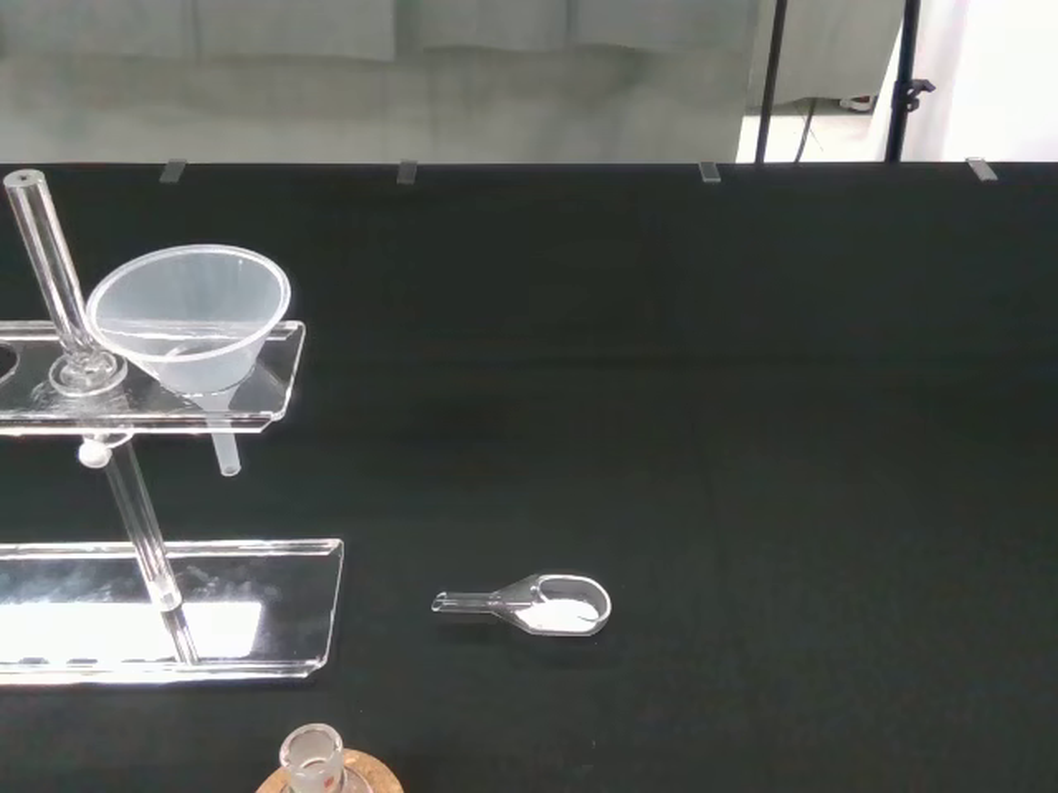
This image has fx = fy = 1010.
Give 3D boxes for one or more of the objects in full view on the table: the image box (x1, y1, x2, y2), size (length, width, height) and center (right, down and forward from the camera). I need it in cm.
clear scoop: [431, 573, 612, 636]; [10.4, 2.8, 1.9]; [-0.4, 12.6, 60.4] cm

